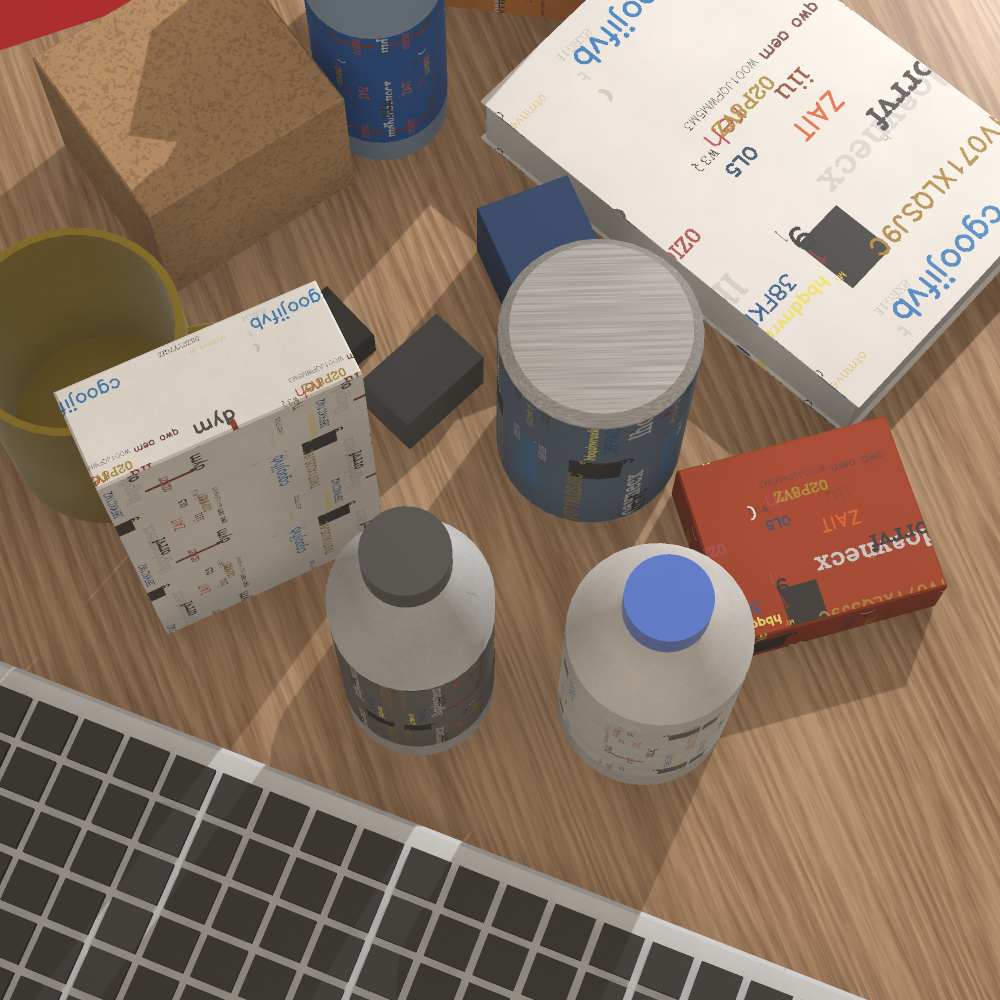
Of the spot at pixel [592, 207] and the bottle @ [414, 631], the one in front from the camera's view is the bottle @ [414, 631].
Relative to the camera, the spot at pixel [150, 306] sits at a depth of 858 millimetres.
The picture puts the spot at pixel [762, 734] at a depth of 848 millimetres.
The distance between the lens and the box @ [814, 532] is 846 millimetres.
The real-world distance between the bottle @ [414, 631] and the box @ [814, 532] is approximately 196 millimetres.
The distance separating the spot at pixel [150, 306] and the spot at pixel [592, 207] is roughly 186 millimetres.
